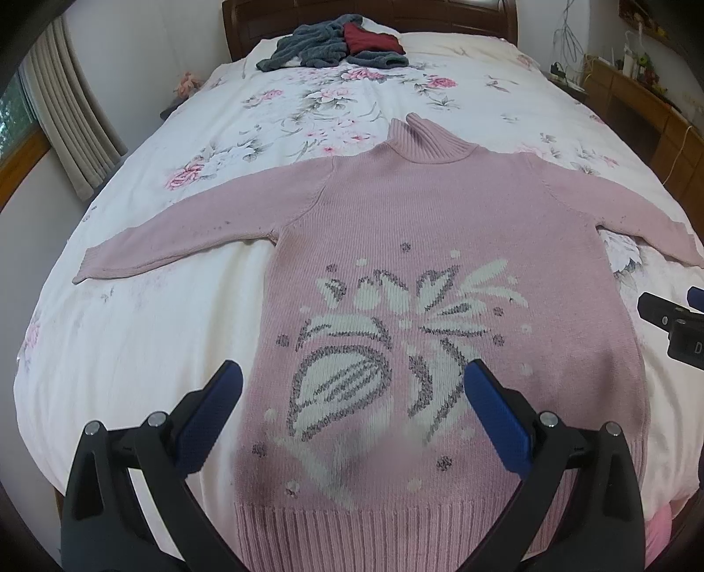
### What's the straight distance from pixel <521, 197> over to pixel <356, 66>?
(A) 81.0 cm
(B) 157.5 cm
A

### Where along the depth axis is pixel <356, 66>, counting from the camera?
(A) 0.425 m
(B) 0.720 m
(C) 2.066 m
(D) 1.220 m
B

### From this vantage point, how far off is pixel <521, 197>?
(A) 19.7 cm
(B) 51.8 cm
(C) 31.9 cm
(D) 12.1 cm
C

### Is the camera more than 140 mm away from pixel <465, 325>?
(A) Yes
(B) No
A

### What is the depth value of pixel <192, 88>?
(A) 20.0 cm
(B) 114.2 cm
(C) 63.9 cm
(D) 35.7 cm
B

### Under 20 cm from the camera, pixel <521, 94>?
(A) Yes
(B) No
B

